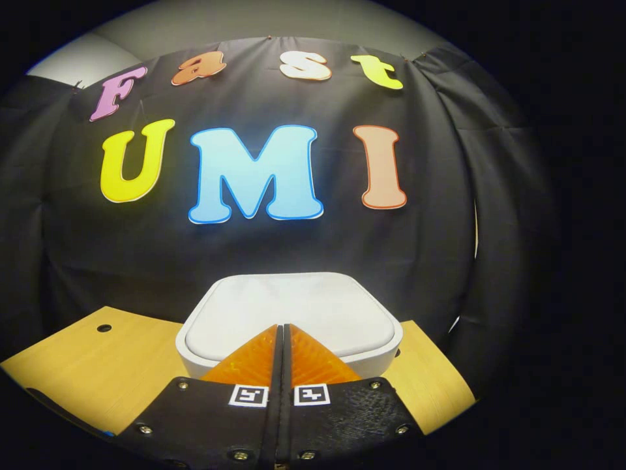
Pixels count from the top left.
Which one is farther, camera-wise: the spot at <433, 300> or the lid at pixel <290, 313>?
The spot at <433, 300>
Now determine: the spot at <429, 174> or the spot at <151, 300>, which is farther from the camera?
The spot at <429, 174>
Depth of the spot at <253, 393> from the viewer? A rough figure will do. Write numbers in words.
Six centimetres
Distance of the spot at <370, 142> from the lens? A rough figure will do. Write numbers in words.
Fifty-five centimetres
depth of the spot at <204, 243>
A rough figure will do. Write numbers in words.
Forty-nine centimetres
Check whether the distance from the camera to the spot at <306, 117> is below 20 centimetres.
Nope
